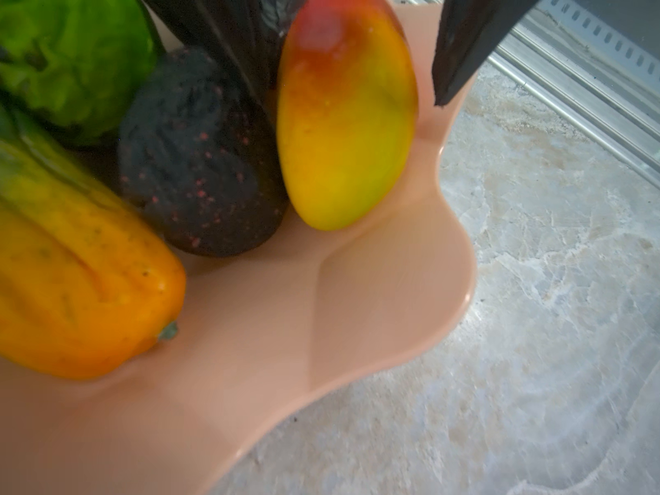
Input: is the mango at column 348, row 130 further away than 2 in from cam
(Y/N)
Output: Y.
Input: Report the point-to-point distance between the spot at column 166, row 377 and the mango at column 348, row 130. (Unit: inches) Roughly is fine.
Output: 3
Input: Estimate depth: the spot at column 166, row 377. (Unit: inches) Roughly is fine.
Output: 3
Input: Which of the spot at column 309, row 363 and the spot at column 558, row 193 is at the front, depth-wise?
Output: spot at column 309, row 363
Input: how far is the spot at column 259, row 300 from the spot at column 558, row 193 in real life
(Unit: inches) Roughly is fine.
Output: 7
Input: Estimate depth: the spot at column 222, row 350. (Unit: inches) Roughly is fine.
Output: 3
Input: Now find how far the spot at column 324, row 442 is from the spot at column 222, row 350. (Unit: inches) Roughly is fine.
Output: 2
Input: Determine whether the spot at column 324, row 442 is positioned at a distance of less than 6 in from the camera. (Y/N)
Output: Y.
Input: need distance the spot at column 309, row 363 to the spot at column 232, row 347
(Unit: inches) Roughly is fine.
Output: 1
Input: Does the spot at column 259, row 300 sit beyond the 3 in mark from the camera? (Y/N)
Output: Y.
